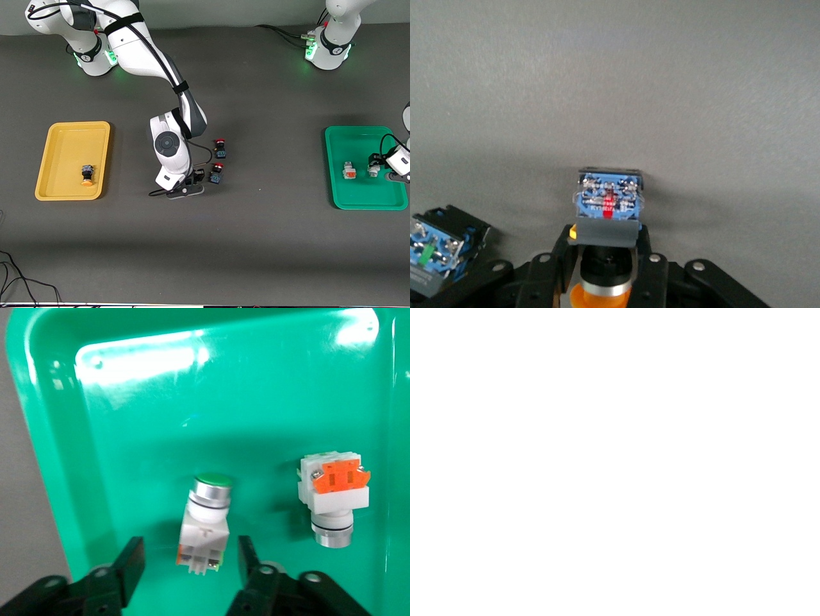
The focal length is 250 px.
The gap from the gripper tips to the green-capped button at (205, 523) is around 3cm.
